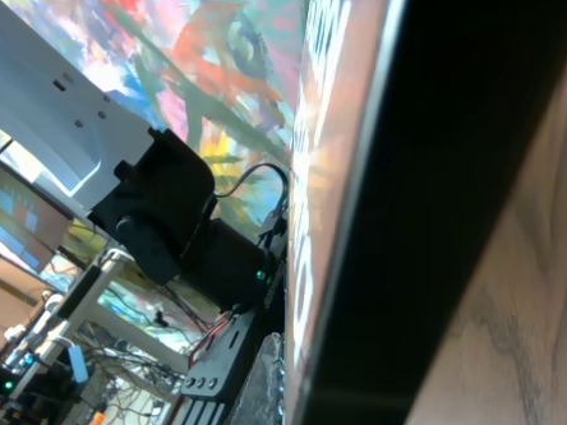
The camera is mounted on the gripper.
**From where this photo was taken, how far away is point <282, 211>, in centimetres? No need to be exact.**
I'd say 42 centimetres.

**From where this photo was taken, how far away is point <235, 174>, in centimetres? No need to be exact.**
I'd say 126 centimetres.

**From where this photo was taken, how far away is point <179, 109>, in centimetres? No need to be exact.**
I'd say 113 centimetres.

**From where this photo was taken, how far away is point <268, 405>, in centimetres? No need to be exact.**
I'd say 8 centimetres.

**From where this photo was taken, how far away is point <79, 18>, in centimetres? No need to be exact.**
I'd say 102 centimetres.

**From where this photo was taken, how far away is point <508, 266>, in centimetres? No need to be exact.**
I'd say 21 centimetres.

